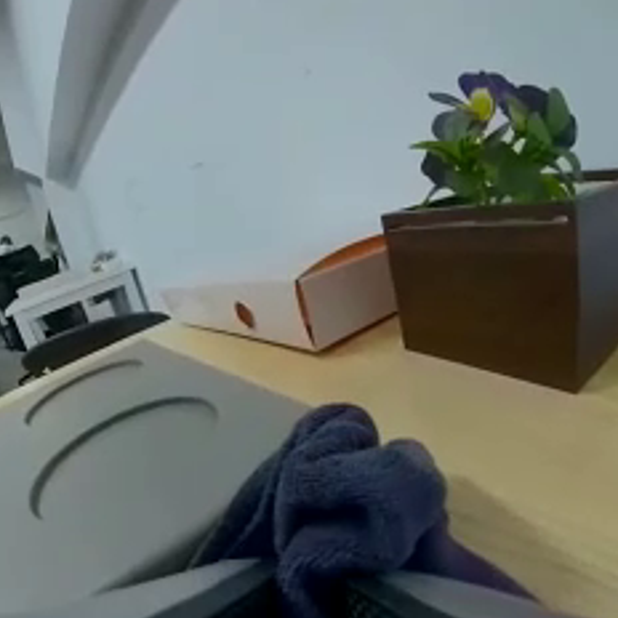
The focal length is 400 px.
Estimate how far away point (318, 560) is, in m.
0.097
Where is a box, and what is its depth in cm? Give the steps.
Position in the image: (315, 307)
Opposite edges: (276, 275), (294, 348)
Span in pixels = sqrt((294 - 276)^2 + (348 - 275)^2) = 75 px
Real span ≈ 5.9 cm
Depth = focal length * real span / span in pixels = 400 * 5.9 / 75 = 31.5 cm
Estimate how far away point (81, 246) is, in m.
2.627
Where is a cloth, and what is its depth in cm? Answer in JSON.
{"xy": [339, 504], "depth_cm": 10.3}
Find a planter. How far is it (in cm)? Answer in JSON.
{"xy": [528, 291], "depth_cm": 18.4}
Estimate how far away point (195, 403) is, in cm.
17.3
